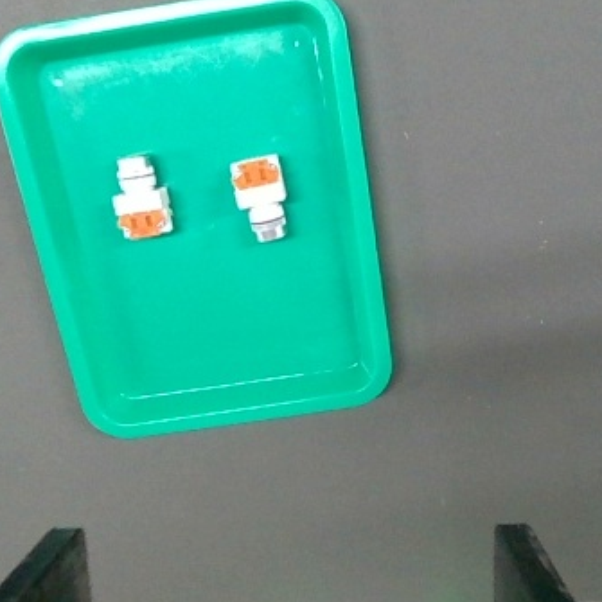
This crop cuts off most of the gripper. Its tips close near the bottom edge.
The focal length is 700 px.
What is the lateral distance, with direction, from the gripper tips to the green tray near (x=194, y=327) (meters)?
0.112m to the left
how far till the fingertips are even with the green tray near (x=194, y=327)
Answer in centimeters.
Roughly 43.3cm
